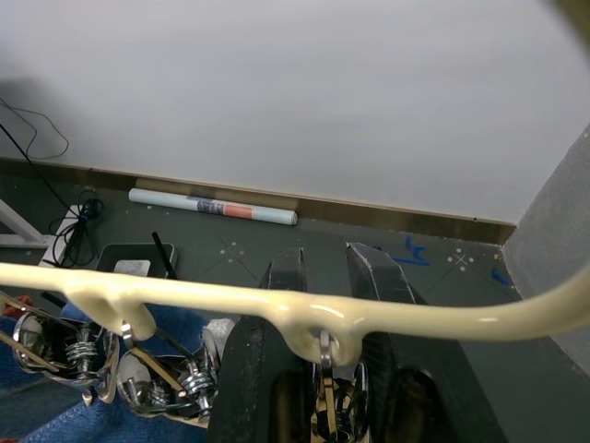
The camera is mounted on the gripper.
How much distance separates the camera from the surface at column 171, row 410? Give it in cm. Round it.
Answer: 9 centimetres.
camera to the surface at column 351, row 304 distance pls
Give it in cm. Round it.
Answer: 6 centimetres.
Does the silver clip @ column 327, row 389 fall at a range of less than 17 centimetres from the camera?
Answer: Yes.
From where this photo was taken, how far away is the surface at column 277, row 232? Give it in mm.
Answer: 1159 millimetres.
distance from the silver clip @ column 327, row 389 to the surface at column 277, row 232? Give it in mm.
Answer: 1091 millimetres.
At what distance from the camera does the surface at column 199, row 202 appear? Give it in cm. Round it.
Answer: 120 centimetres.
